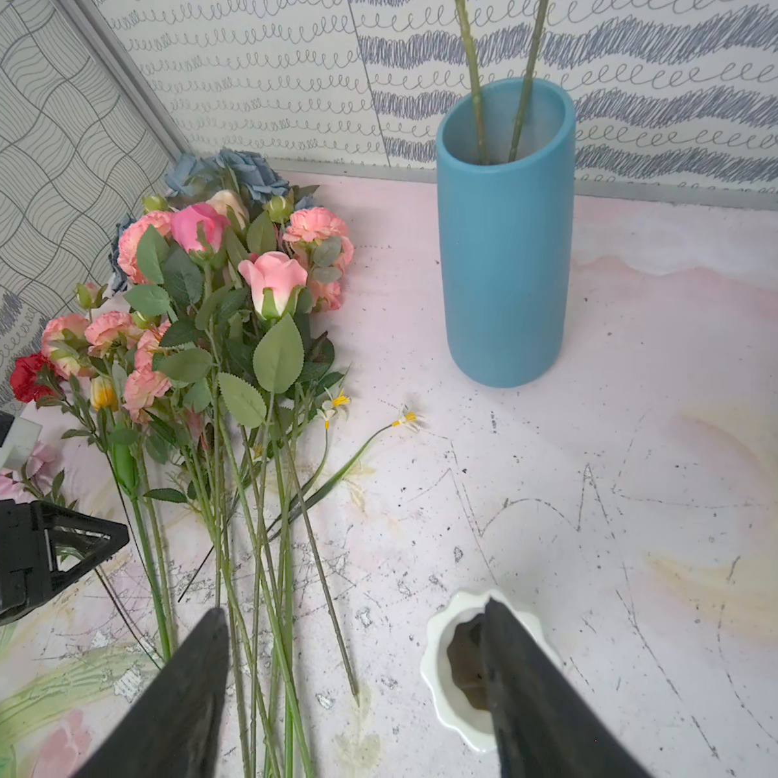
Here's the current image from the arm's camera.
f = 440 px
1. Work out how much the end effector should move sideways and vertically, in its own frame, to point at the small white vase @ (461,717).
4.1 centimeters to the right, 9.0 centimeters down
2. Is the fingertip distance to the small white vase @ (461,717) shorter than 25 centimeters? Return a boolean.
True
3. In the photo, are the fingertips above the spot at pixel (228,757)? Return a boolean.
True
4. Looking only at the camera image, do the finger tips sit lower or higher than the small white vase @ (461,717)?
Higher
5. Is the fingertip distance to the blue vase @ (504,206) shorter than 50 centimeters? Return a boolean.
True
